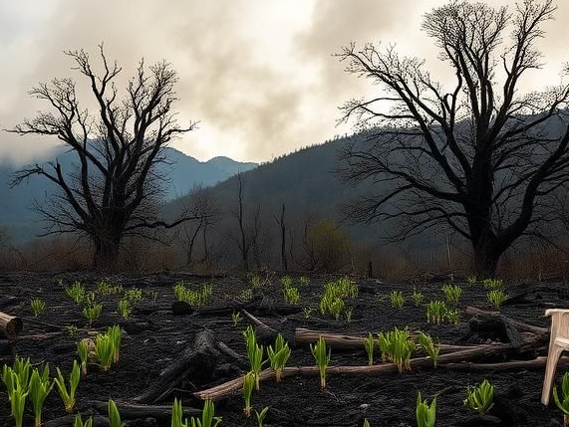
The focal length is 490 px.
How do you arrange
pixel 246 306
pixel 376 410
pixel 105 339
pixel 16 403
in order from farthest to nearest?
pixel 246 306, pixel 105 339, pixel 376 410, pixel 16 403

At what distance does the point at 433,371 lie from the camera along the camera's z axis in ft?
14.7

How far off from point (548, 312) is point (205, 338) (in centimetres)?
291

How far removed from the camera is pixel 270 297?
8282 millimetres

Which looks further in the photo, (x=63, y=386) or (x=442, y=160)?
(x=442, y=160)

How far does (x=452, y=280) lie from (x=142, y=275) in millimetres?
10050

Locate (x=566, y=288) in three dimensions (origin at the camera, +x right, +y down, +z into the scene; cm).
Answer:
(618, 165, 1090)

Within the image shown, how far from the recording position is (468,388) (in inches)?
143

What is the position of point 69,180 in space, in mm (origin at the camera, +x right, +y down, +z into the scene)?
(-9933, -1495, 22231)

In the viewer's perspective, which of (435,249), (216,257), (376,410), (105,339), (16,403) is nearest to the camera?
(16,403)

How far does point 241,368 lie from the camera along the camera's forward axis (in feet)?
14.2

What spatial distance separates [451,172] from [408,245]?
5648cm

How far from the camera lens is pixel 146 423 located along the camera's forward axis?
3239mm

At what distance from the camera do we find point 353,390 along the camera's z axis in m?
4.01

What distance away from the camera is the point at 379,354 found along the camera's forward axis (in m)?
5.10

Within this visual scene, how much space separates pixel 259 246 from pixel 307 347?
32834mm

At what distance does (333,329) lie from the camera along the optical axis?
6.27 m

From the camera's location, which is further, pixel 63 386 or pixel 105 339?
pixel 105 339

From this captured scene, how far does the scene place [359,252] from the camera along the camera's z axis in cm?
4044

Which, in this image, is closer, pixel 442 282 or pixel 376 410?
pixel 376 410

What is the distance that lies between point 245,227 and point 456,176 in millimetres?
59134

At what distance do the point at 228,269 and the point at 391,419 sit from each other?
20.9 metres

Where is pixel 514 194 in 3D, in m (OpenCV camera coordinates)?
(9.67, -0.78, 20.88)
